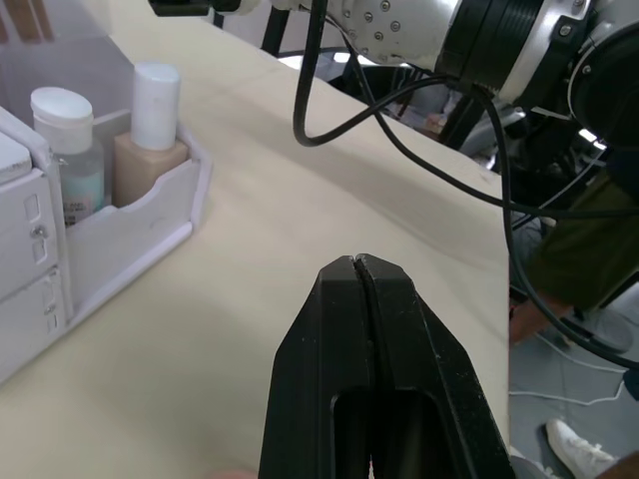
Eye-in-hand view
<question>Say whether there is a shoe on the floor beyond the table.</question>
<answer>Yes, a white shoe.</answer>
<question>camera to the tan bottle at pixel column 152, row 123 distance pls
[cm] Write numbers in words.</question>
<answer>Twenty-two centimetres.</answer>
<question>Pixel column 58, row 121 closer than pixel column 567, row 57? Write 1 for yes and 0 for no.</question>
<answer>1</answer>
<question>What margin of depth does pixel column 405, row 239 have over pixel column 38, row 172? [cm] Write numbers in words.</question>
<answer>Twenty-five centimetres.</answer>
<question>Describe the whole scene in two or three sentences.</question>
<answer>A black gripper points over a pale tabletop, with a white organizer holding two white-capped containers on the left. Part of a robot arm with loose black cables hangs across the top right. Beyond the table edge, a cluttered floor area and a white shoe can be seen.</answer>
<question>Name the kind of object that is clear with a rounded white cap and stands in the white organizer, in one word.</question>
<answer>Bottle</answer>
